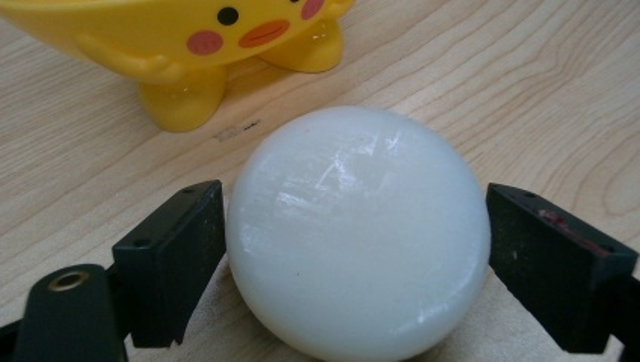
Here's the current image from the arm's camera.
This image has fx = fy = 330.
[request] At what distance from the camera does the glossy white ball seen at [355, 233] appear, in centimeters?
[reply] 7.0
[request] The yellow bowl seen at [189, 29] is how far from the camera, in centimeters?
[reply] 8.6
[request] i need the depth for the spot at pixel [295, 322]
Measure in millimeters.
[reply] 67
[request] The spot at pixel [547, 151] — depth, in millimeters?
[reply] 127
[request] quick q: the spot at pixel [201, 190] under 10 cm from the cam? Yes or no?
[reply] Yes.
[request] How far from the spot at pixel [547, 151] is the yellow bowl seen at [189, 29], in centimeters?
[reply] 13.4
